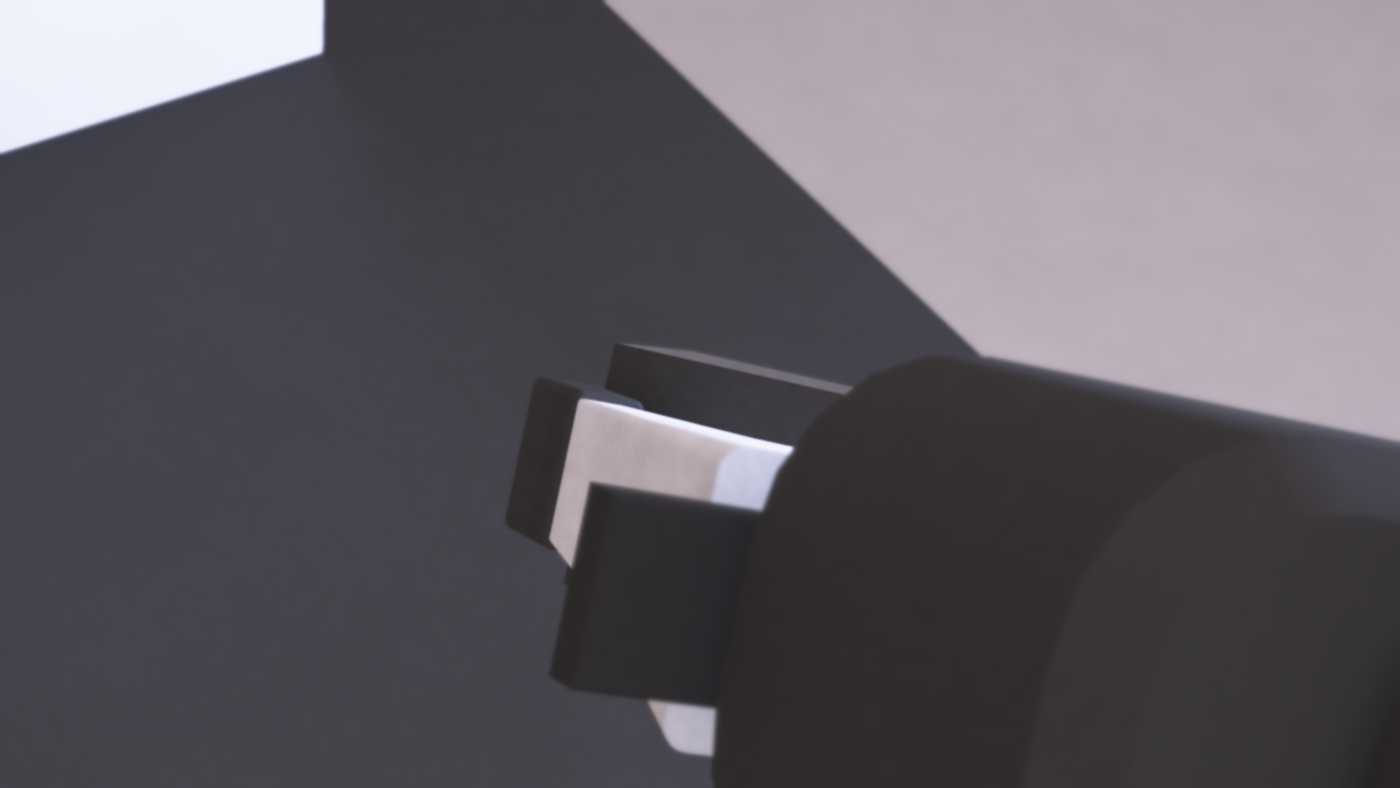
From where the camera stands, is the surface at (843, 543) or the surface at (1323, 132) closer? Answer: the surface at (843, 543)
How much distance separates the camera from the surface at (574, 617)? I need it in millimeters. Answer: 201 mm
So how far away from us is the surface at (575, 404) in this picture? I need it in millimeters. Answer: 296 mm
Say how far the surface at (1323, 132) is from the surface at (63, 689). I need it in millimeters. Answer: 1835 mm
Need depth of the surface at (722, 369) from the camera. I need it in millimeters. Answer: 307 mm
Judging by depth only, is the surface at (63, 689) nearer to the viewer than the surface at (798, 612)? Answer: no
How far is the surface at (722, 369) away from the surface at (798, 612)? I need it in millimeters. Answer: 120 mm
